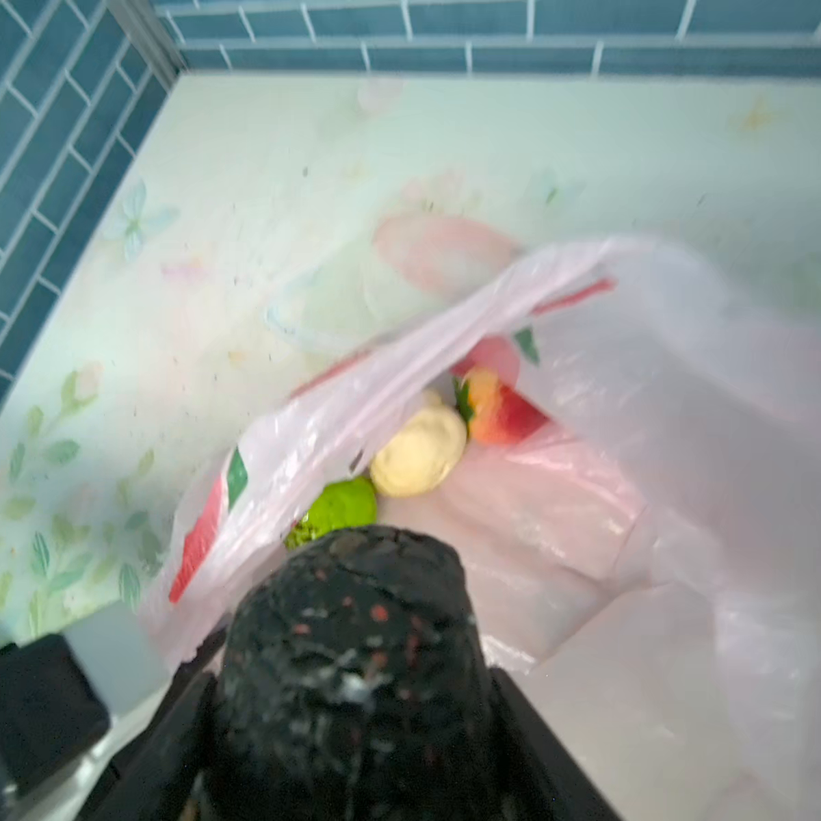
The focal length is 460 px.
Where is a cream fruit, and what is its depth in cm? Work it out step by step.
Pixel: (421, 452)
Edges: (387, 497), (454, 409)
Size in the image = √((454 − 387)² + (497 − 409)²) = 111 px
Real size ≈ 7.5 cm
Distance = focal length × real size / size in the image = 460 × 7.5 / 111 = 31.1 cm
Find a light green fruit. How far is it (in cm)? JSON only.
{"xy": [342, 505], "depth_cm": 32.3}
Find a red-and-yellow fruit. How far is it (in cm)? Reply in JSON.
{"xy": [503, 412], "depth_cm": 31.1}
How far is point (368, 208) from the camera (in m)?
0.46
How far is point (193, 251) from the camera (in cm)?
52.8
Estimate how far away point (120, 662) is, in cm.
13.3
